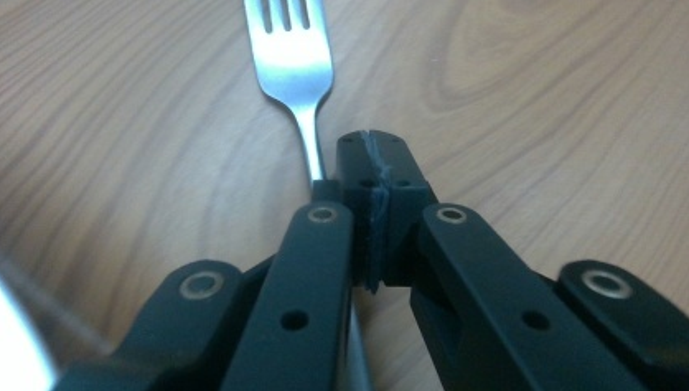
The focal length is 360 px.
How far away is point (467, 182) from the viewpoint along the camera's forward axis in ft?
0.385

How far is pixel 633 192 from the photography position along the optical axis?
12.7 cm

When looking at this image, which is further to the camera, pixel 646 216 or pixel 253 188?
pixel 646 216

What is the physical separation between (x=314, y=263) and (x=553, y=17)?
0.127 meters

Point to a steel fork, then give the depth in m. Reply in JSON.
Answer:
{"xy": [292, 48], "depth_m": 0.111}

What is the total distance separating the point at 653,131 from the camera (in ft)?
0.429

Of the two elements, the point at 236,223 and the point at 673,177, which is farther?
the point at 673,177

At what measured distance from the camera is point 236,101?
0.109 m

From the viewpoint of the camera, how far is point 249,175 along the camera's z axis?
107 mm

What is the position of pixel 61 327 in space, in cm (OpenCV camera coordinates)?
(-7.7, 3.6, 9.6)

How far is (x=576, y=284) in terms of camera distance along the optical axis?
0.202 ft

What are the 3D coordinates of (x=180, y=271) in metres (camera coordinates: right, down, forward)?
(-0.030, 0.014, 0.065)

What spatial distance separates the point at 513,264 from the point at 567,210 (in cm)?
7.4

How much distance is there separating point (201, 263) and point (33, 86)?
0.082m

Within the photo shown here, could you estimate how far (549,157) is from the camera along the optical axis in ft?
0.403

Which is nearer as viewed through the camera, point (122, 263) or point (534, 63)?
point (122, 263)

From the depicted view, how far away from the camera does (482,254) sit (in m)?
0.067

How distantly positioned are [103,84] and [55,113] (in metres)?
0.015
